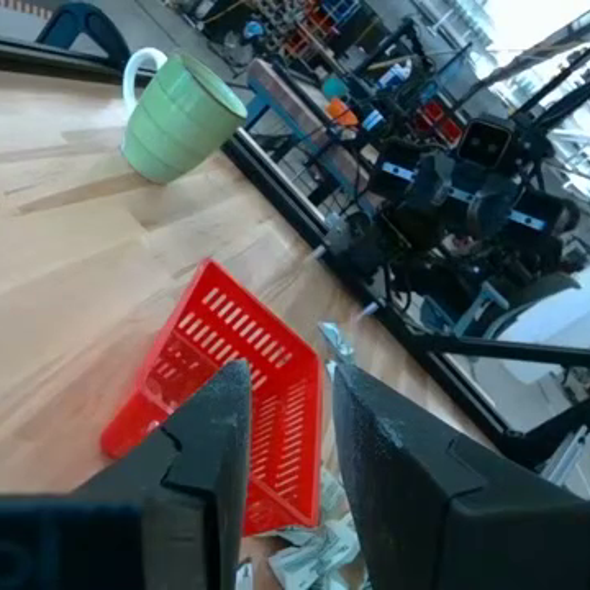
(1) If this image were projected onto a see-through screen, is the green cup on the left or right for viewers on the projector's side?
Solution: left
(2) Scanning the camera image from right to left, does the green cup show up earlier than the gripper?
Solution: no
